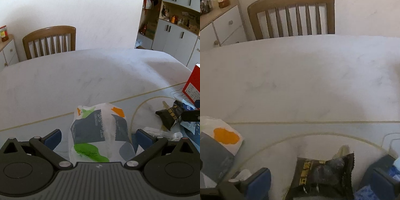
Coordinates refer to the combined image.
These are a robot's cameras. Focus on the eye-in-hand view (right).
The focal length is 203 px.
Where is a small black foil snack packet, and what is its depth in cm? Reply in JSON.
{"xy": [323, 177], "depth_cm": 17.9}
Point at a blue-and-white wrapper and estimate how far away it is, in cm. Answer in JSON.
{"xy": [369, 198], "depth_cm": 17.8}
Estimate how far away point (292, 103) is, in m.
0.29
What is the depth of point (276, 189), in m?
0.21
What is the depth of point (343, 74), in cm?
33.2
